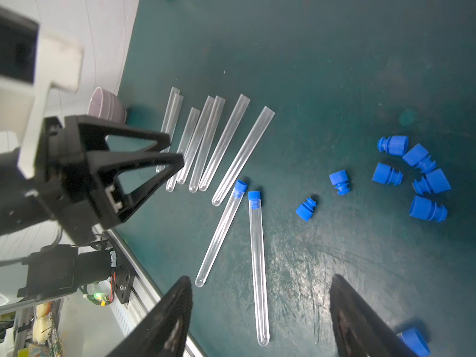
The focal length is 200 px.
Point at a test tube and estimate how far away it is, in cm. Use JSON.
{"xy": [239, 189], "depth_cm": 27.0}
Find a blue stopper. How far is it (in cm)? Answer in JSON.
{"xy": [386, 175], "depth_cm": 17.2}
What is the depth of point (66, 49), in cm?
13.6
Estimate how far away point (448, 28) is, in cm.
17.2
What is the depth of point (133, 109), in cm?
54.9
